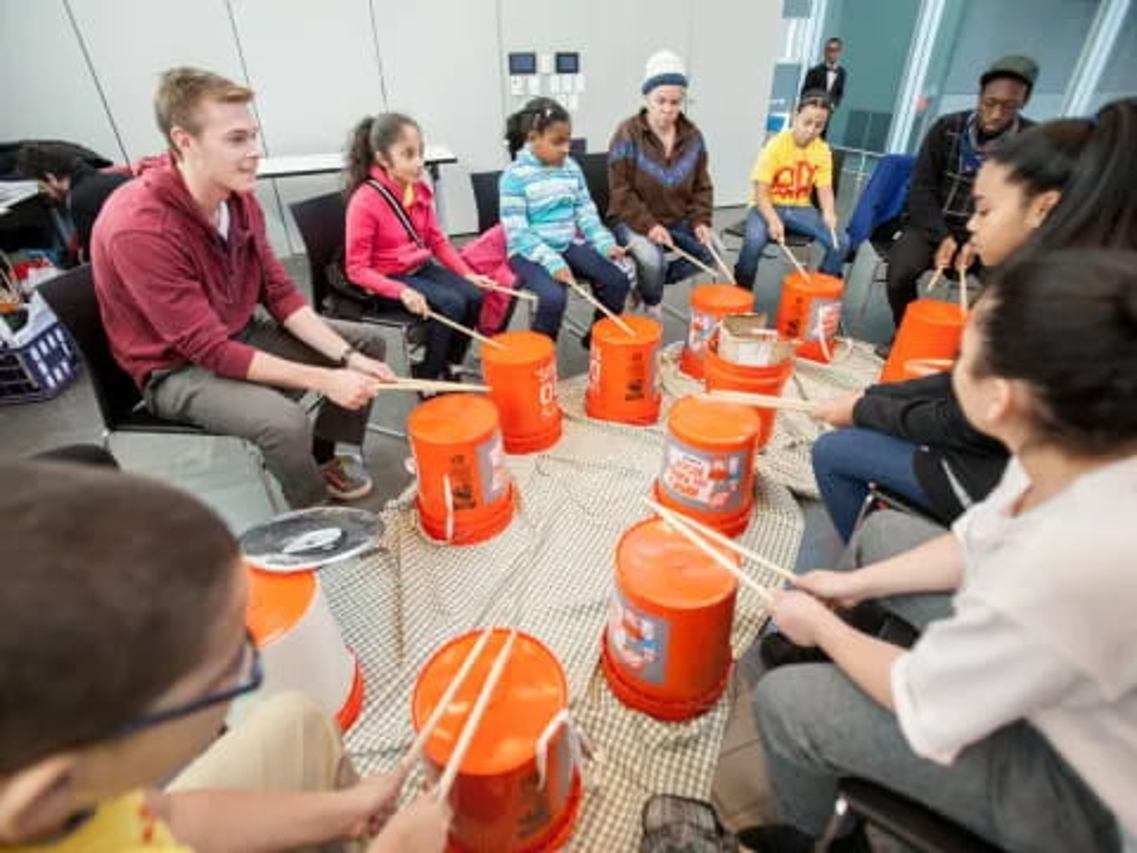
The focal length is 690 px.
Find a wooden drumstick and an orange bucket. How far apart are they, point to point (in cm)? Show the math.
Wooden drumstick: at (477, 716), depth: about 113.6 cm
Orange bucket: at (669, 624), depth: about 138.9 cm
Offset across the image: about 36.0 cm
Depth offset = 138.9 - 113.6 = 25.3 cm
Distance = sqrt(offset across the image^2 + depth offset^2) = sqrt(36.0^2 + 25.3^2) = 44.0 cm
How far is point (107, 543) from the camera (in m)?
0.690
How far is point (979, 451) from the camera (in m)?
1.622
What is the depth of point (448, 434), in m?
1.842
